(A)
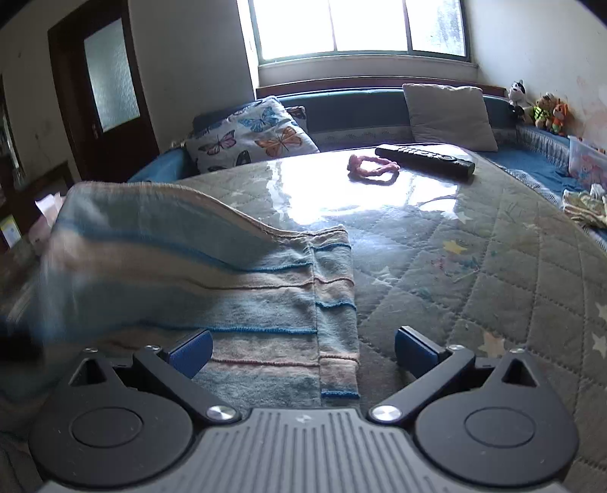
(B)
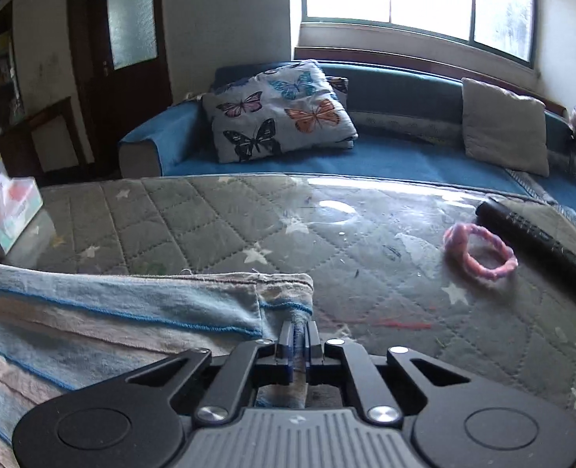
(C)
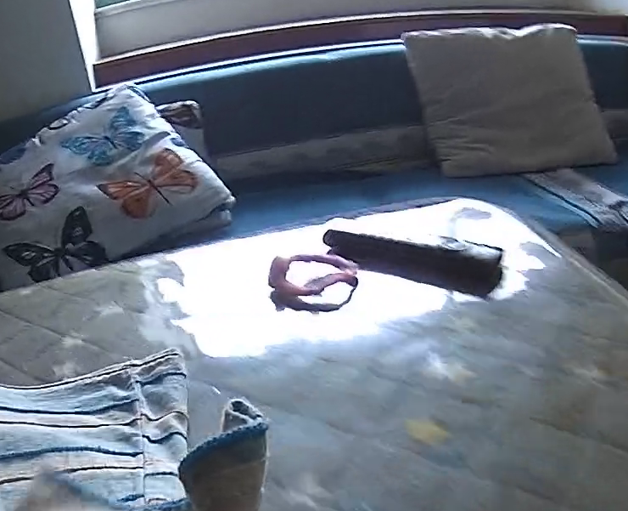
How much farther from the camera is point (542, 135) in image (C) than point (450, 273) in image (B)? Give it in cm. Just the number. 164.8
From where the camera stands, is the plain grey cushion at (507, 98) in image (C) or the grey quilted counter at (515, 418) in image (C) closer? grey quilted counter
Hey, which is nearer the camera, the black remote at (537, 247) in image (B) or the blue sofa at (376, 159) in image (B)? black remote
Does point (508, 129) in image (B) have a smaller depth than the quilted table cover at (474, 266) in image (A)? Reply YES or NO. NO
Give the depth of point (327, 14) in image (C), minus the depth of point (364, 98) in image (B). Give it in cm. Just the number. 112.8
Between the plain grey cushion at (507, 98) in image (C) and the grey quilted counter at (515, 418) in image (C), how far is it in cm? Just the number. 171.0
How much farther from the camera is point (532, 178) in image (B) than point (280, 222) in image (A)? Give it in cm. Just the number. 86.2
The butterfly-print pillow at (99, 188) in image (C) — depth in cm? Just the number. 151.6
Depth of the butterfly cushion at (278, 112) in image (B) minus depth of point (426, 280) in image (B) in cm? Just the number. 99.8
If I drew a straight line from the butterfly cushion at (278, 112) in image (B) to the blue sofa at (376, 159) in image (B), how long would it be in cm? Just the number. 47.3
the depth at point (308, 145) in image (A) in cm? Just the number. 139.6
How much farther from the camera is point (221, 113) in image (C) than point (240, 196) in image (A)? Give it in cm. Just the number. 148.2
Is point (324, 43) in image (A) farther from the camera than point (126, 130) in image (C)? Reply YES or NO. YES
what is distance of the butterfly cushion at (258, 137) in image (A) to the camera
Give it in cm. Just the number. 137.5
